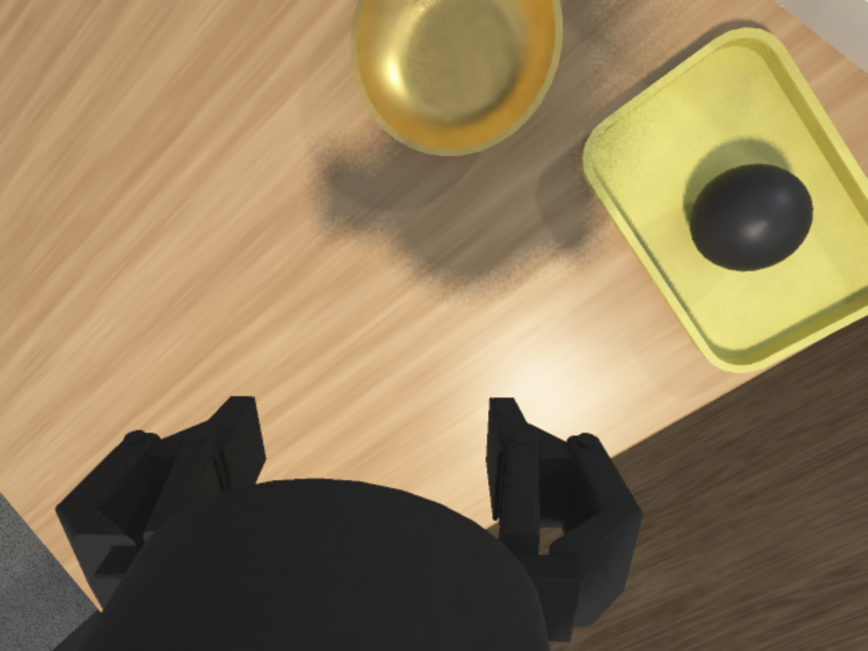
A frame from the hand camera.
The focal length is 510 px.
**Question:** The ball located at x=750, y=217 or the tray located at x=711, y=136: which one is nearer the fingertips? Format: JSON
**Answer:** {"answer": "ball"}

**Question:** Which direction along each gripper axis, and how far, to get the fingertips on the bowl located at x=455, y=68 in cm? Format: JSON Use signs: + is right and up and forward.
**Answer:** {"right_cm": 2.6, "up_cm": 9.4, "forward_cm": 14.8}

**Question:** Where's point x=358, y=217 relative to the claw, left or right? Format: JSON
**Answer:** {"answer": "left"}

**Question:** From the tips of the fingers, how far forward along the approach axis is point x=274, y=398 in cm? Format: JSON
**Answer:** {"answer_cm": 13.2}

